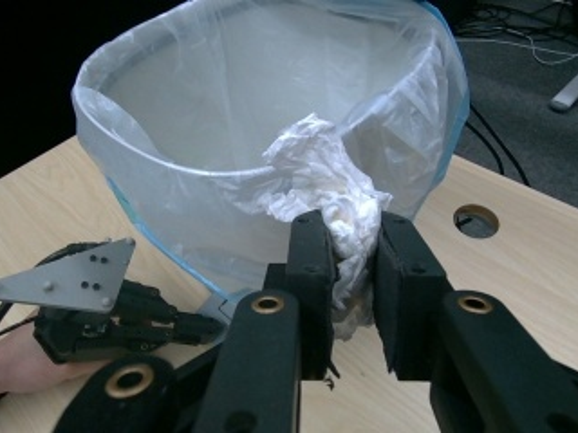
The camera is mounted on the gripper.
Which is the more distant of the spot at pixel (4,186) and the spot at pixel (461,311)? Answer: spot at pixel (4,186)
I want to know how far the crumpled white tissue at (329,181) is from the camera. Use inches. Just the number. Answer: 4.9
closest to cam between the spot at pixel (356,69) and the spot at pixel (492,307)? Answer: spot at pixel (492,307)
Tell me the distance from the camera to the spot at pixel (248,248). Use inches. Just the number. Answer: 8.2
